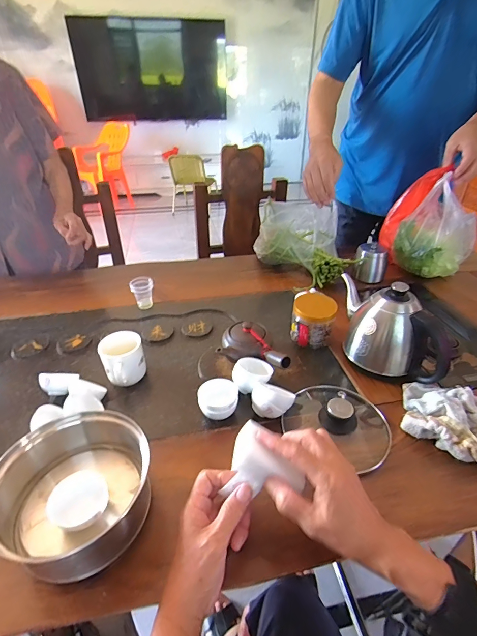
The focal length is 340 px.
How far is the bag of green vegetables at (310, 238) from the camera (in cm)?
93.9
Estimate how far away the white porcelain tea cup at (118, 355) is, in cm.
60.9
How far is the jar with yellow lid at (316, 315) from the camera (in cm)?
70.7
